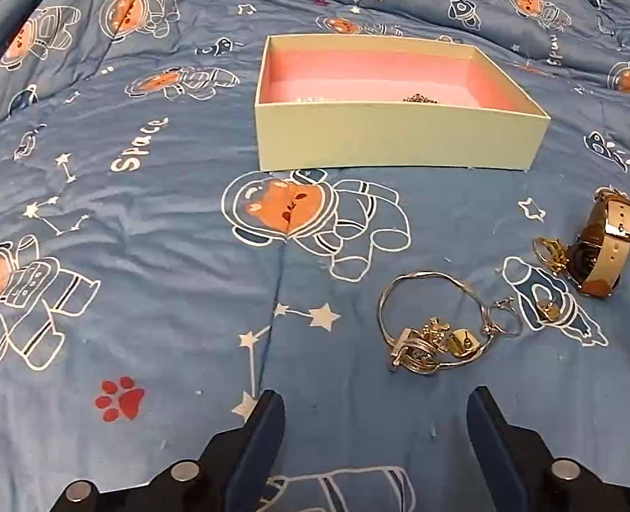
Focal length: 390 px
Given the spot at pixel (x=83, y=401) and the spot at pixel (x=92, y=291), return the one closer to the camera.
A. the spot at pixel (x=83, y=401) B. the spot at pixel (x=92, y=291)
A.
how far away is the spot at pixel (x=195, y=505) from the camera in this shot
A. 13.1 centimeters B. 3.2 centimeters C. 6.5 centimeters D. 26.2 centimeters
C.
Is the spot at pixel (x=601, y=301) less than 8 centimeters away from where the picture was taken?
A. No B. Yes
A.
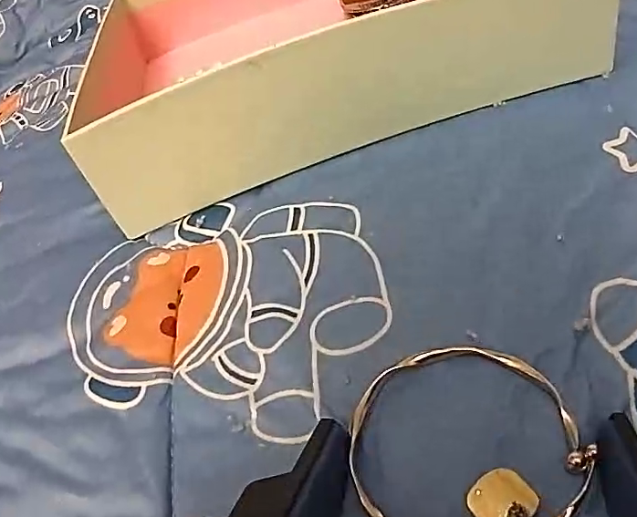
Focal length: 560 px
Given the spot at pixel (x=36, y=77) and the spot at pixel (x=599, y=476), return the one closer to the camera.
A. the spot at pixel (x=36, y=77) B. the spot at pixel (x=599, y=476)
B.
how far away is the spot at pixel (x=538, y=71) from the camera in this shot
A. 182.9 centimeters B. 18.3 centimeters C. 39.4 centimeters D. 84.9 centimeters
B.
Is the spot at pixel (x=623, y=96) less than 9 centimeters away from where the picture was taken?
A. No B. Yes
A.
